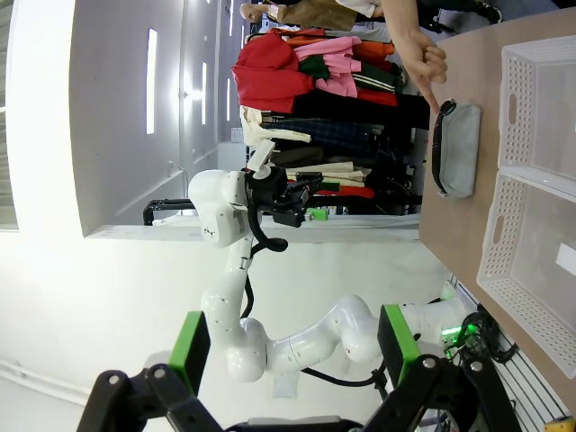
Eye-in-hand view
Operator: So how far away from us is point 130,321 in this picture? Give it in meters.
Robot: 1.921 m from the camera.
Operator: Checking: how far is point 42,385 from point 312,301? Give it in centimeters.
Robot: Around 261.9 cm.
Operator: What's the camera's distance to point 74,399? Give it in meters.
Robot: 2.114 m.
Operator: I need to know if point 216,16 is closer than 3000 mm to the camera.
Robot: No
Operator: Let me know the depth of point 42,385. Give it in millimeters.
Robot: The camera is 2079 mm from point 42,385.
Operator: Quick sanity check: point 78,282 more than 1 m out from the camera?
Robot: Yes
